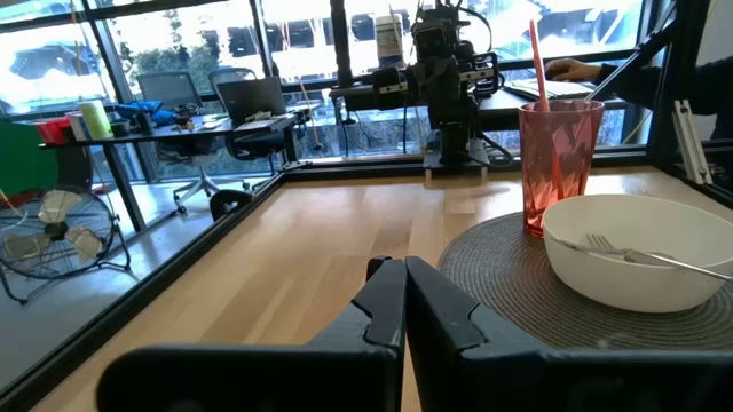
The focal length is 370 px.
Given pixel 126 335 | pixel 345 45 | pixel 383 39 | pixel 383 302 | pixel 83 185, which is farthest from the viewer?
pixel 83 185

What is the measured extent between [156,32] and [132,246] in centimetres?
204.8

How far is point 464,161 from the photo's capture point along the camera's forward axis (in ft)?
2.47

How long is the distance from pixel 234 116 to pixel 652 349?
2.89 m

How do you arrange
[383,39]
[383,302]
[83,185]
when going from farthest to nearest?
[83,185]
[383,39]
[383,302]

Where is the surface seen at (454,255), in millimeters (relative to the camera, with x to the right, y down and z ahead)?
(105, 58, 462)

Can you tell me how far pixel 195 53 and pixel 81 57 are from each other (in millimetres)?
1212

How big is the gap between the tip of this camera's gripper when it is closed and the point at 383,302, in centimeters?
3.6

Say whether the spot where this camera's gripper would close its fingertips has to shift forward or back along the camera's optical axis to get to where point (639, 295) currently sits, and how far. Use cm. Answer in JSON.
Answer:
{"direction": "forward", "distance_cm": 20.2}

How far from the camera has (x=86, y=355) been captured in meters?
0.37

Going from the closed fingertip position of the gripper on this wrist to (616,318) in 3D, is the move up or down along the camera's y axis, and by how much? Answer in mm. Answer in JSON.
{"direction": "down", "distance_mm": 78}

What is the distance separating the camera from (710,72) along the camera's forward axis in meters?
0.65

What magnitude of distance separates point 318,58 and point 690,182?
3205 millimetres

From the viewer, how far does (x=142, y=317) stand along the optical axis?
0.42m

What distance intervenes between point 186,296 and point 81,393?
14.0 centimetres

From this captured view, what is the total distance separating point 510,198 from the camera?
2.014ft

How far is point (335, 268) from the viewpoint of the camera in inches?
18.57

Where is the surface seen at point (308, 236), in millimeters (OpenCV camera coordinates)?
(-94, 41, 568)

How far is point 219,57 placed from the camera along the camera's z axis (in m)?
3.50

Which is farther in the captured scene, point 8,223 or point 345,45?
point 8,223

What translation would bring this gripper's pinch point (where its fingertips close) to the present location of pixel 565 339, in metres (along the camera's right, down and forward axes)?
(0.155, 0.091, 0.201)

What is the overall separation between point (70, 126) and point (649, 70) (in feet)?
11.61

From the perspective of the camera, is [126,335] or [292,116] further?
[292,116]

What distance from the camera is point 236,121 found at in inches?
107.95

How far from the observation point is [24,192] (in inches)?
128.51

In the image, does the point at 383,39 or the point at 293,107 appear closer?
the point at 383,39

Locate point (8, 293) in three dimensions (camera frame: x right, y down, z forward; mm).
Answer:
(-2482, 580, 2522)
